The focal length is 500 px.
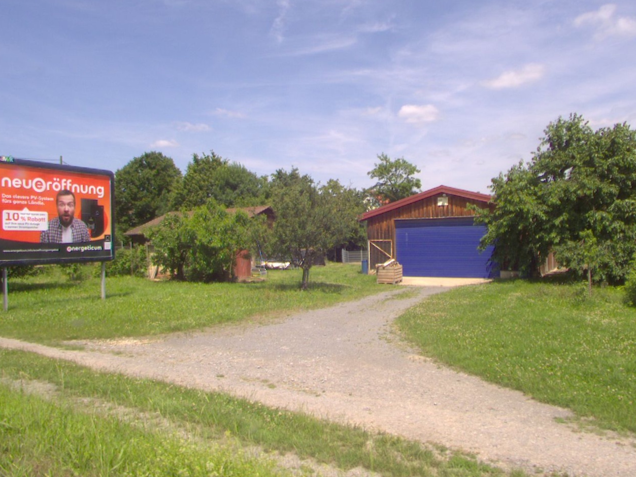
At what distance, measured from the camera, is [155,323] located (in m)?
11.9

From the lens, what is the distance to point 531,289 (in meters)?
18.4

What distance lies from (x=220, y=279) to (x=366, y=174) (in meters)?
40.9

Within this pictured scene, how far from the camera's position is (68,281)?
22.9 meters

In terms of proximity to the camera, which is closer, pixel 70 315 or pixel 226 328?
pixel 226 328

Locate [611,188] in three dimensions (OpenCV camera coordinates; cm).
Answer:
(1105, -182, 1853)

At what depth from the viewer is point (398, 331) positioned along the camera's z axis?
11.3 m

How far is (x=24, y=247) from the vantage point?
14.1 meters

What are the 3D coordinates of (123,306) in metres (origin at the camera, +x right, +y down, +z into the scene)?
(-5.50, 1.86, 14.15)

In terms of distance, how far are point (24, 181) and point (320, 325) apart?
917 centimetres

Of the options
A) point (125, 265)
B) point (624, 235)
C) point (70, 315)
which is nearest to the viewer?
point (70, 315)

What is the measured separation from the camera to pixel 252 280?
77.2ft

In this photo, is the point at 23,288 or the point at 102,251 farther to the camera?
the point at 23,288

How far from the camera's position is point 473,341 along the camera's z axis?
888 cm

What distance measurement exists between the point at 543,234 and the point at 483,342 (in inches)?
518

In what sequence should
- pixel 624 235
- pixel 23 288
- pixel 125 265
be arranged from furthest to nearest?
pixel 125 265
pixel 23 288
pixel 624 235

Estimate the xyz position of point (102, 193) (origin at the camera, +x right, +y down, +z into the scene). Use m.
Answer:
(-6.92, -1.39, 16.21)

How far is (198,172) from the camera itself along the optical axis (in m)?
55.9

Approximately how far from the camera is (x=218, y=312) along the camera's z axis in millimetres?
13717

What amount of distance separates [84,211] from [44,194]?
1296 millimetres

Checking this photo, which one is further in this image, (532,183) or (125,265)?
(125,265)

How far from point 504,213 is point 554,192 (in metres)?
2.86

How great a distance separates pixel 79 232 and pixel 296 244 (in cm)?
744
